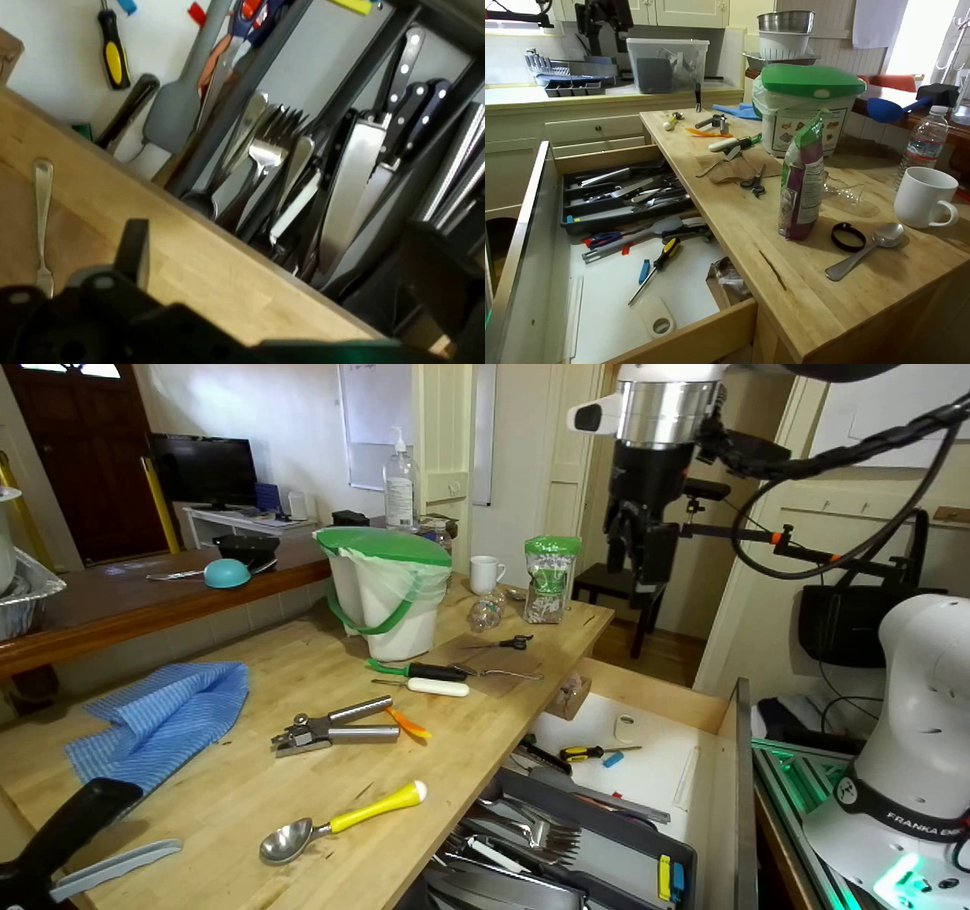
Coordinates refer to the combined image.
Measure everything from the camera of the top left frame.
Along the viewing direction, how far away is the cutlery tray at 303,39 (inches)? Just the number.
22.2

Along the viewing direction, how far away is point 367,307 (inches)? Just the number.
24.6

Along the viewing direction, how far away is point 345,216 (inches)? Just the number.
24.0

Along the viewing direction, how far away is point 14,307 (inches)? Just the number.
3.8

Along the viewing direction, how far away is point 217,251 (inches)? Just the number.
17.6

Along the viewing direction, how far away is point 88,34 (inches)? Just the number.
22.7

